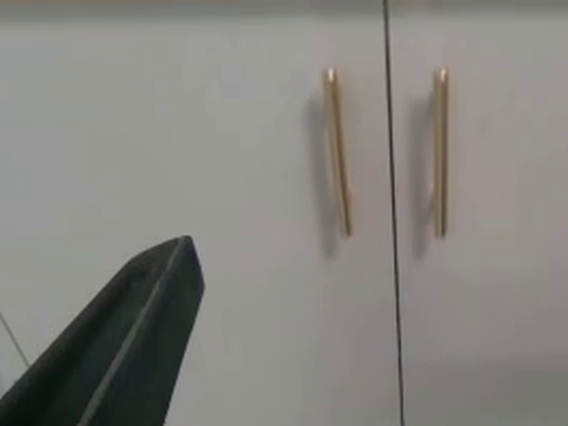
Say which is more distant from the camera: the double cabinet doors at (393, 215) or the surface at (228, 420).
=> The surface at (228, 420) is farther.
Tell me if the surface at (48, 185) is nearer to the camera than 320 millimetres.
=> nope
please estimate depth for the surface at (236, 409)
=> 791 millimetres or so.
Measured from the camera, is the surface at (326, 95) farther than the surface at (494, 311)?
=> nope
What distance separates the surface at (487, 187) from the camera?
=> Looks like 571 millimetres.
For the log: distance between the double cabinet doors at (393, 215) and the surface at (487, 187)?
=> Estimated: 85 millimetres.
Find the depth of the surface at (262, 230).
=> That's 635 millimetres.
